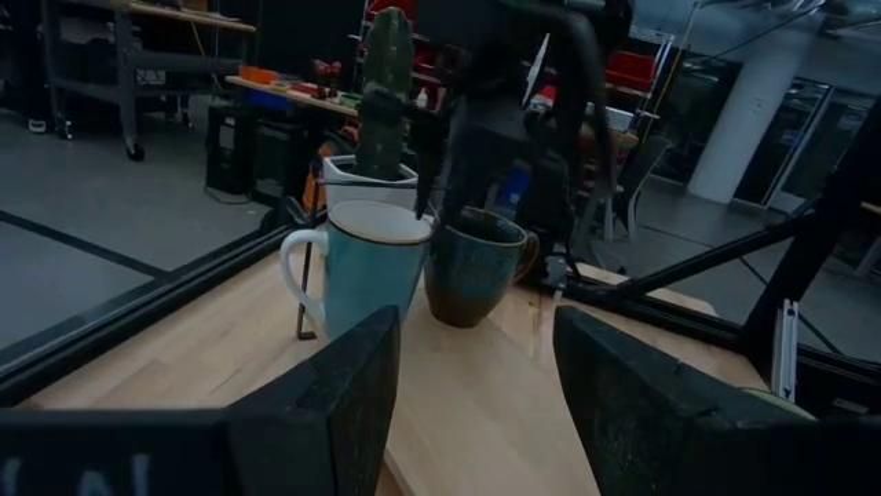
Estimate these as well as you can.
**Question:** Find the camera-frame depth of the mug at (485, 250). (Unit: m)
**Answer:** ~0.431 meters.

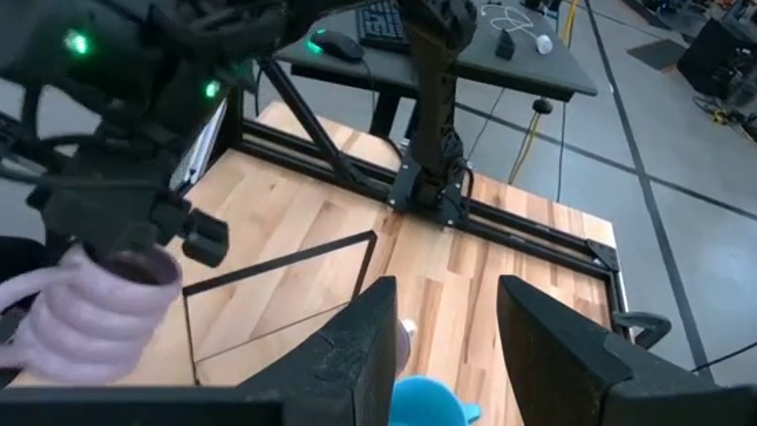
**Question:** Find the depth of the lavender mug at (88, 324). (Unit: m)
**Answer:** ~0.319 meters.

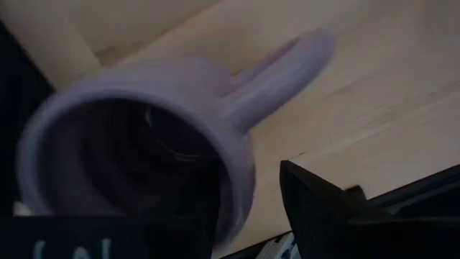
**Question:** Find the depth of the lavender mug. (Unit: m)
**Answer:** ~0.082 meters.

